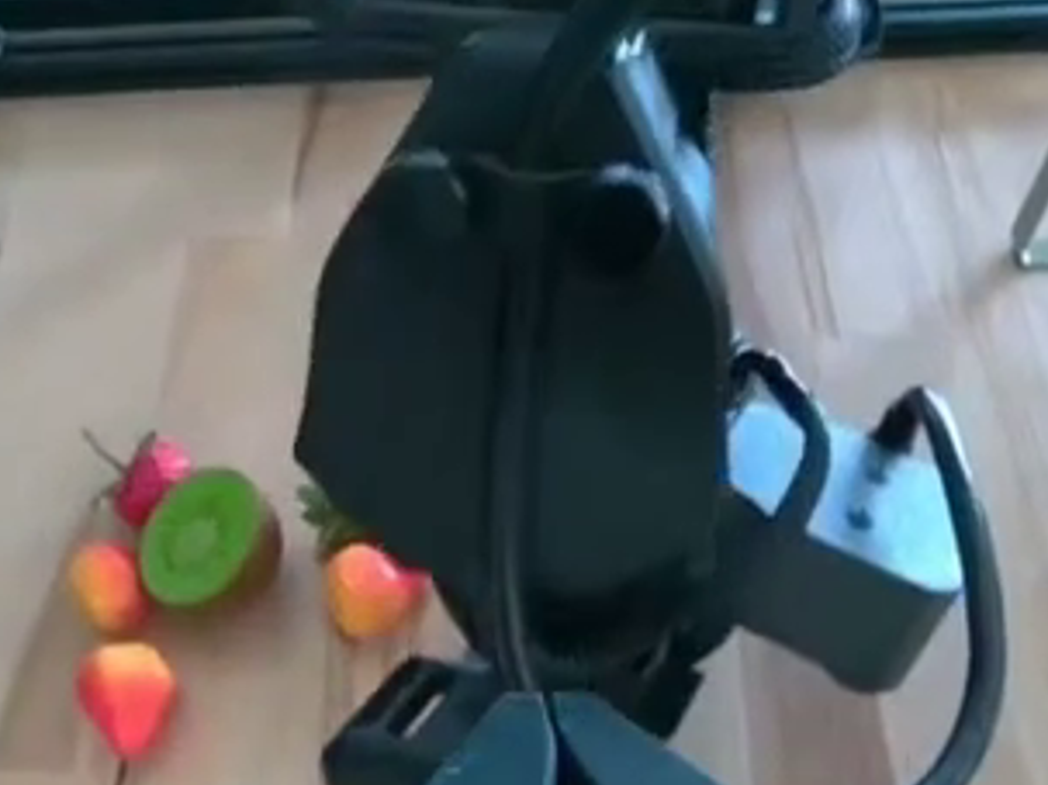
object width the brown-green kiwi at column 212, row 523 = 5 centimetres.
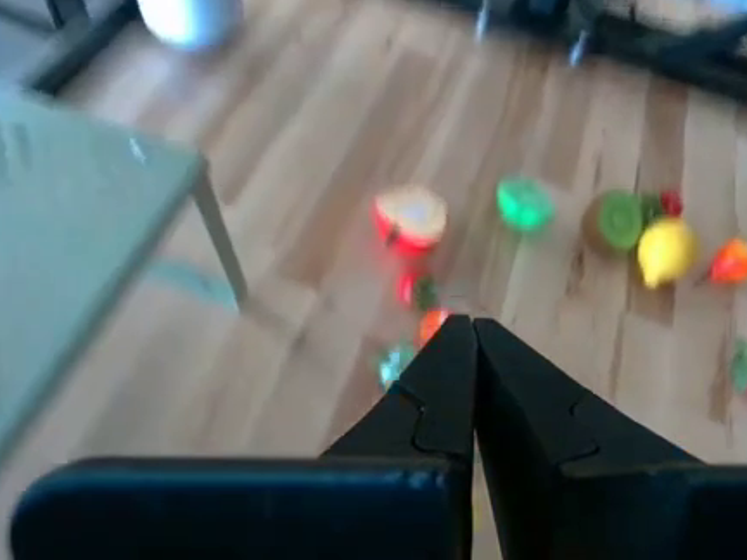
object width the lemon = 4 centimetres.
